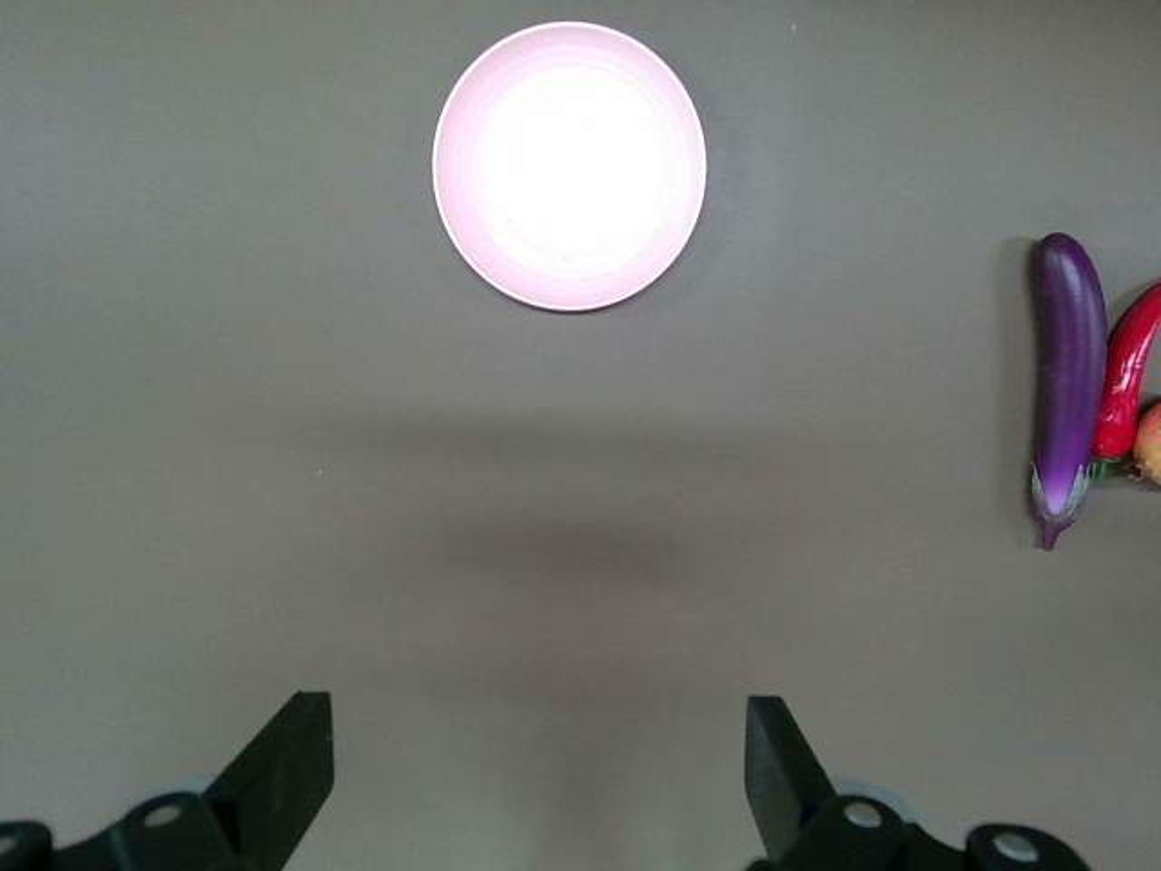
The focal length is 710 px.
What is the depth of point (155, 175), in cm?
52.9
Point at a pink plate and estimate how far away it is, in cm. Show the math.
Pixel: (570, 146)
Opposite edges: (434, 166), (704, 166)
Span in pixels = 704 - 434 = 270 px
True span ~ 19.6 cm
Depth = focal length * true span / span in pixels = 710 * 19.6 / 270 = 51.5 cm
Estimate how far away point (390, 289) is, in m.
0.54
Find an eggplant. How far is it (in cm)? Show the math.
Pixel: (1074, 325)
Opposite edges: (1067, 527), (1069, 237)
Span in pixels = sqrt((1069 - 1067)**2 + (527 - 237)**2) = 290 px
True span ~ 22.4 cm
Depth = focal length * true span / span in pixels = 710 * 22.4 / 290 = 54.8 cm
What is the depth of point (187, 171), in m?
0.53
